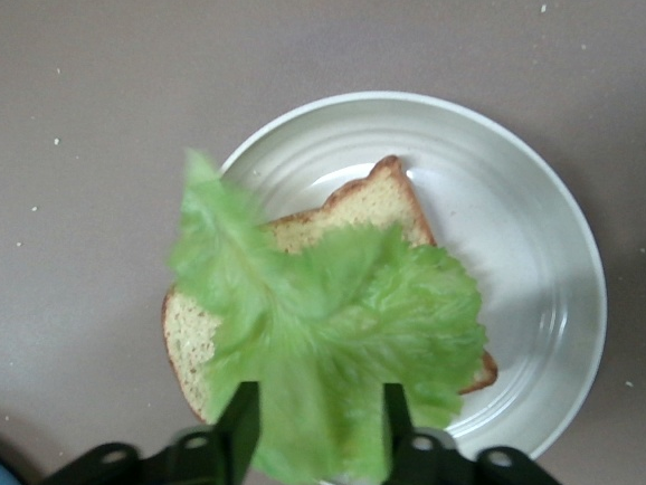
- How far should you strafe to line up with the beige plate at <551, 237> (centimeters)?
= 9.8 to the right
- Please tell me if, in the camera image, the end effector must shift up or down to be aimed at the crinkled green lettuce leaf at <328, 314>.
= up
- In the wrist cam view, is the beige plate at <551, 237> up or down from where the gripper points, and by how much (centimeters)?
= 6.2 up
- Can you tell how far the crinkled green lettuce leaf at <328, 314> is from the camera (centimeters)? Leave out the unit.
= 19.1
- How far does the arm still need to advance before the fingertips are even with the beige plate at <551, 237> (centimeters)? Leave out the unit.
= 3.0
